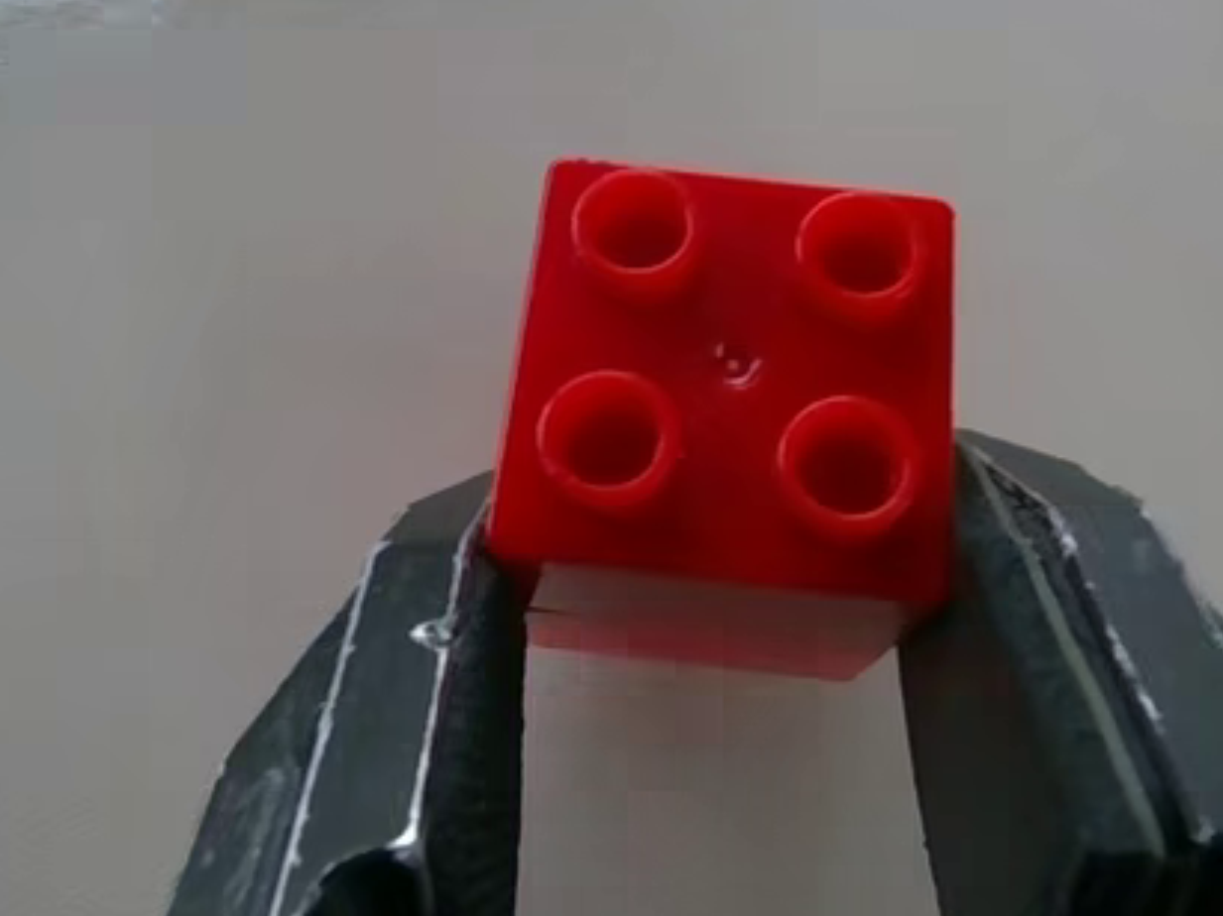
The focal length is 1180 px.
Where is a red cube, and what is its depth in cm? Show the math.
Location: (733, 408)
Opposite edges: (518, 358), (950, 403)
Size in the image = sqrt((950 - 518)^2 + (403 - 358)^2) = 434 px
Physical size ≈ 3.0 cm
Depth = focal length * physical size / size in the image = 1180 * 3.0 / 434 = 8.2 cm
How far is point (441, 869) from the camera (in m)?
0.061
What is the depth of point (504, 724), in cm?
7.4
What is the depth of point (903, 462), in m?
0.078
